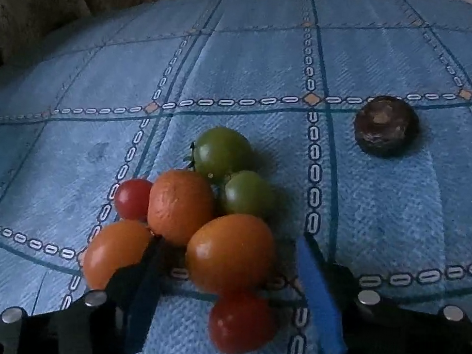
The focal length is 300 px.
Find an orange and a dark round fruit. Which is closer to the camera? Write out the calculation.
Orange: pixel (230, 254), depth ≈ 11.6 cm
Dark round fruit: pixel (386, 125), depth ≈ 15.5 cm
Comparison: 11.6 < 15.5
Closer: orange
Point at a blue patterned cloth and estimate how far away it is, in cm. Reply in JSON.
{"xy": [454, 234], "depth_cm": 12.3}
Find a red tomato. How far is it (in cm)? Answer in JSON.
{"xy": [241, 324], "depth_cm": 10.3}
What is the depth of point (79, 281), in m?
0.147
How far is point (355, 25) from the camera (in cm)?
27.0
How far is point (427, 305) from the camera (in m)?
0.107
